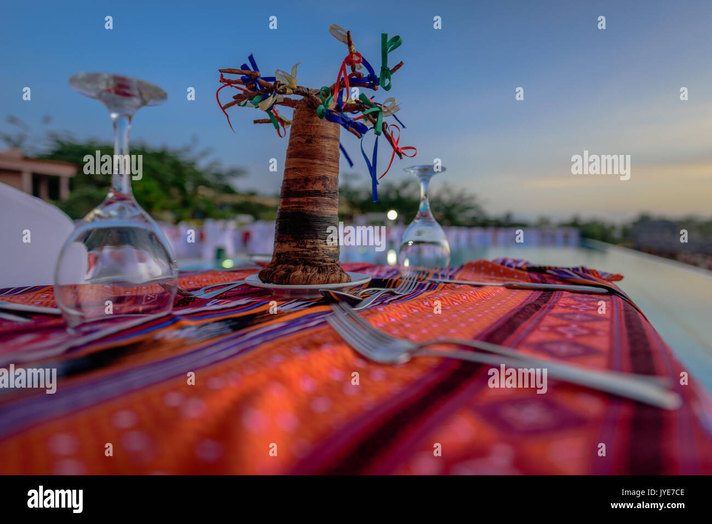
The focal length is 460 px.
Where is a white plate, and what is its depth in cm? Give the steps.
Pixel: (308, 287)
Endpoints: (245, 282), (370, 280)
Span in the image = sqrt((370 - 245)**2 + (282 - 280)**2) = 125 px
True span ~ 12.7 cm
Distance = focal length * true span / span in the image = 460 * 12.7 / 125 = 46.7 cm
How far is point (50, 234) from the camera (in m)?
0.616
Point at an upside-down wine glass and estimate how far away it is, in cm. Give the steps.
Pixel: (116, 226)
Endpoints: (114, 316), (120, 77)
Span in the image = sqrt((120 - 114)**2 + (316 - 77)**2) = 239 px
True span ~ 19.3 cm
Distance = focal length * true span / span in the image = 460 * 19.3 / 239 = 37.1 cm
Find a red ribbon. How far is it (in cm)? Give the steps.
Pixel: (218, 97)
Endpoints: (220, 73), (233, 132)
Span in the image = sqrt((233 - 220)**2 + (132 - 73)**2) = 60 px
True span ~ 6.3 cm
Distance = focal length * true span / span in the image = 460 * 6.3 / 60 = 48.3 cm
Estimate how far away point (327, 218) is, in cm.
49.9
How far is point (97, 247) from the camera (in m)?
0.380
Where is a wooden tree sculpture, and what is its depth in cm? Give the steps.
Pixel: (316, 154)
Endpoints: (299, 282), (333, 24)
Span in the image = sqrt((333 - 299)**2 + (282 - 24)**2) = 260 px
True span ~ 27.7 cm
Distance = focal length * true span / span in the image = 460 * 27.7 / 260 = 49.0 cm
